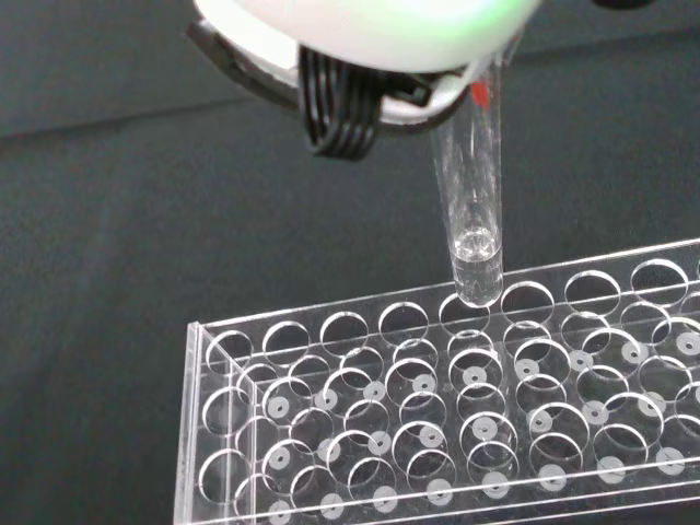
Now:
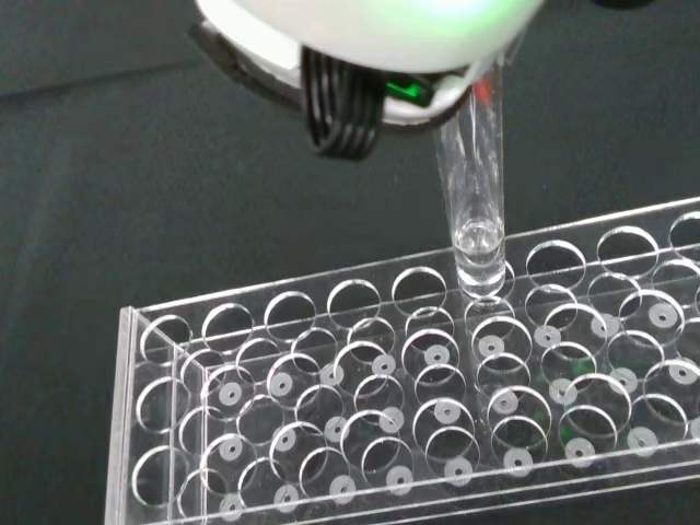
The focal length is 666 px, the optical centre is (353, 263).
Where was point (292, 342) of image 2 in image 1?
[342, 359]
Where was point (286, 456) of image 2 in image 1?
[332, 466]
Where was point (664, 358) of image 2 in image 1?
[692, 380]
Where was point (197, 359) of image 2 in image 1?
[249, 374]
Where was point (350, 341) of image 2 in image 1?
[396, 360]
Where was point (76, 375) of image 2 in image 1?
[133, 387]
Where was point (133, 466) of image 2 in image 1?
[200, 466]
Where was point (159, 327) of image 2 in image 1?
[220, 342]
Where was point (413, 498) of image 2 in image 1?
[453, 507]
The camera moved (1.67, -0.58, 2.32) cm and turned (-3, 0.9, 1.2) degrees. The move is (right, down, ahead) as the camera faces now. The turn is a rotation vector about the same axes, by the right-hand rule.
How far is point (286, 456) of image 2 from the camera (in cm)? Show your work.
Match in image 1: (332, 466)
Lens distortion: small
Without the rotation = (332, 466) rotated by (3, -0.9, -1.2) degrees = (326, 429)
Disparity in x = 326 - 286 = 40 px
Pixels from centre = 326 - 353 = -27 px
Depth = (focal length × move right - pixels from centre × move ahead) / disparity = (666 × 1.67 - (-27) × 2.32) / 40 = (1112.22 - (-62.64)) / 40 = 1174.86 / 40 = 29.4 cm
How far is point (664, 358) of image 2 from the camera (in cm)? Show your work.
Match in image 1: (692, 380)
Lens distortion: small
Without the rotation = (692, 380) rotated by (3, -0.9, -1.2) degrees = (678, 337)
Disparity in y = 337 - 358 = -21 px
Pixels from centre = 337 - 263 = 74 px
Depth = (focal length × move down - pixels from centre × move ahead) / disparity = (666 × (-0.58) - 74 × 2.32) / (-21) = (-386.28 - 171.68) / (-21) = -557.96 / (-21) = 26.6 cm
